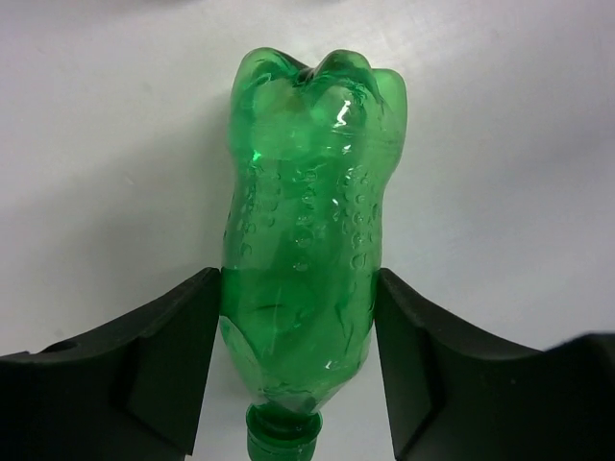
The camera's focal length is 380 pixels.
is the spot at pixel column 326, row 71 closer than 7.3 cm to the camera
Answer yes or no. no
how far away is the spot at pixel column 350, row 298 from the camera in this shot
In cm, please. 13.6
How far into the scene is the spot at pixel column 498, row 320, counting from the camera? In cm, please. 20.0
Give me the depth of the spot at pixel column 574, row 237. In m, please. 0.194
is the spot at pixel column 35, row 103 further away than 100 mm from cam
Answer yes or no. yes
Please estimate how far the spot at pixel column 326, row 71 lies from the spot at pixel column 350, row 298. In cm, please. 7.7
